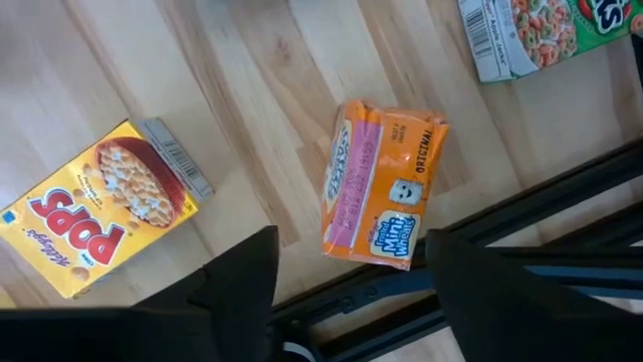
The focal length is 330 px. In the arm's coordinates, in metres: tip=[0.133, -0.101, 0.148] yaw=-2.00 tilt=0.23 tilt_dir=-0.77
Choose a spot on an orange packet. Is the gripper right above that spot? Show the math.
Orange packet: pixel (383, 186)
Spot straight below the gripper: (342, 219)
Error right in the picture ≈ 0.017 m
Error up in the picture ≈ 0.014 m
Picture right, in the arm's axes = (cos(yaw), sin(yaw)) = (cos(-2.00), sin(-2.00)) = (-0.416, -0.909)
Picture up, in the arm's axes = (-sin(yaw), cos(yaw)) = (0.909, -0.416)
Move = error right * picture right + error up * picture up = 0.017 * (-0.416, -0.909) + 0.014 * (0.909, -0.416) = (0.006, -0.021) m
New position = tip + move = (0.133, -0.101) + (0.006, -0.021) = (0.139, -0.122) m
Length of the move = sqrt(0.006^2 + (-0.021)^2) = 0.022 m
Lined up (within 0.02 m)? 0.022 >= 0.02, so no
